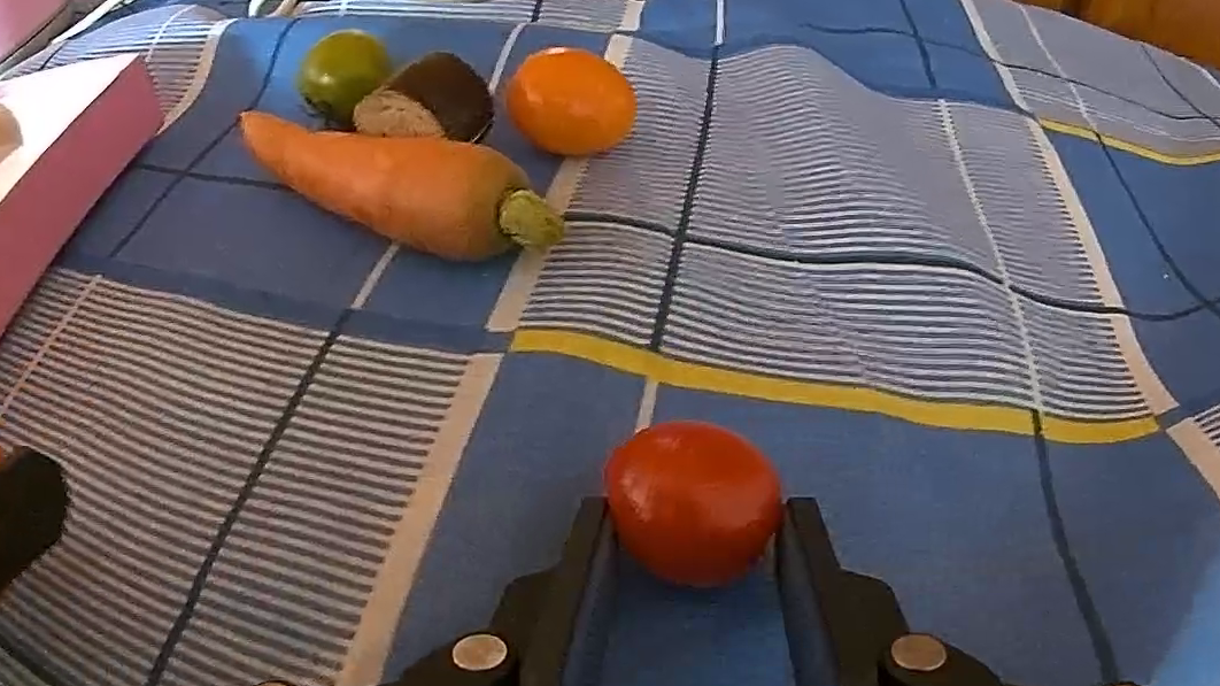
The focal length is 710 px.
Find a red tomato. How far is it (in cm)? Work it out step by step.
Pixel: (695, 499)
Opposite edges: (619, 446), (760, 552)
Span in pixels = √((760 - 619)² + (552 - 446)²) = 176 px
Physical span ≈ 3.0 cm
Distance from the camera = focal length × physical span / span in pixels = 710 × 3.0 / 176 = 12.1 cm
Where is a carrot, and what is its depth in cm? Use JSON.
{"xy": [446, 198], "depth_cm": 16.3}
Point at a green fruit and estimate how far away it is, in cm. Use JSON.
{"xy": [344, 63], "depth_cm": 20.3}
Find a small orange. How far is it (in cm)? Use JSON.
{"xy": [568, 99], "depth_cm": 20.0}
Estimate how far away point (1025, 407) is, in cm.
16.1
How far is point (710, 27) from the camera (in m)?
0.27
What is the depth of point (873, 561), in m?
0.13
